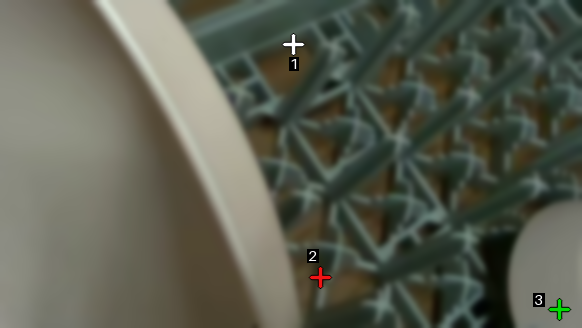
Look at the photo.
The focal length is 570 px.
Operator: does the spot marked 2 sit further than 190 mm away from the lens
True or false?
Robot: True
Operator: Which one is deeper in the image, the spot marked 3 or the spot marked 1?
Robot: The spot marked 1
